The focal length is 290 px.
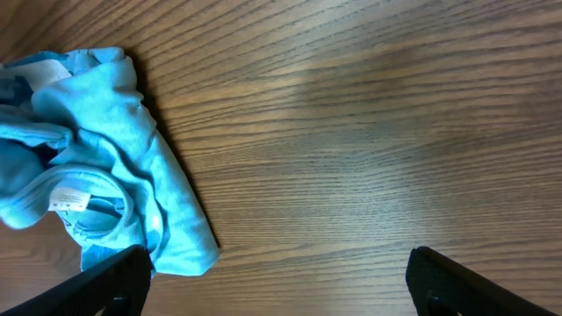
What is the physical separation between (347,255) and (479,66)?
7.28 inches

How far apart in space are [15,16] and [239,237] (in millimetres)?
294

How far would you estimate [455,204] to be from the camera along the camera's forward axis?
217 mm

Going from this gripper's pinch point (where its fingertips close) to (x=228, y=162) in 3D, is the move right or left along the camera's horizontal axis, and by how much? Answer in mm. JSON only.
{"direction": "left", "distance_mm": 45}

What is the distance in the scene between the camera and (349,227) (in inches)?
9.93

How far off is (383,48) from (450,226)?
0.490 feet

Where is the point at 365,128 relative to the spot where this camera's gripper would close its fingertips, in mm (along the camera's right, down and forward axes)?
(65, -56, 117)

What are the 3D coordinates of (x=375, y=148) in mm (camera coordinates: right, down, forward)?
(74, -6, 216)

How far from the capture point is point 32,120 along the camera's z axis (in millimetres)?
226

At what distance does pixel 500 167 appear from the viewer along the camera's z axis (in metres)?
0.20

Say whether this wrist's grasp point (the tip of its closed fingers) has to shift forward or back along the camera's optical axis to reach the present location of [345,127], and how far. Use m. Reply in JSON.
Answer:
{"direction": "forward", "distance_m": 0.121}

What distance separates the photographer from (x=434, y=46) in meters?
0.18

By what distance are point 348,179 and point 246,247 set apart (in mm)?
136

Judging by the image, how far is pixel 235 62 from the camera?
219 millimetres

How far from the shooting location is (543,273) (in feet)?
0.72

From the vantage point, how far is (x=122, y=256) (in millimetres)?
81

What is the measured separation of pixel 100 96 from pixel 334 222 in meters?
0.22

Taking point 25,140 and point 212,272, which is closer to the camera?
point 25,140

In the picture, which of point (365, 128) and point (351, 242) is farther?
point (351, 242)

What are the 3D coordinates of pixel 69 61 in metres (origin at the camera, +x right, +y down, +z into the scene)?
(-0.173, -0.079, 0.234)

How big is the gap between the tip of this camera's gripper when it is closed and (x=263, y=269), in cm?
22.8

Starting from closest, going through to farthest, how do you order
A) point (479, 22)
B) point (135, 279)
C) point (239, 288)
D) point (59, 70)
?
point (135, 279)
point (479, 22)
point (59, 70)
point (239, 288)

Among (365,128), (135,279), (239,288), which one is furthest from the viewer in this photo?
(239,288)

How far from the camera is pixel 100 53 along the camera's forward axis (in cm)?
23.1

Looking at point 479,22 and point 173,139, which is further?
point 173,139

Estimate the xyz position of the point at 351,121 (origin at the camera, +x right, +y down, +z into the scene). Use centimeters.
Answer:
(5.5, -2.6, 21.3)

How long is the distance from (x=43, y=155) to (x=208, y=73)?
0.15 metres
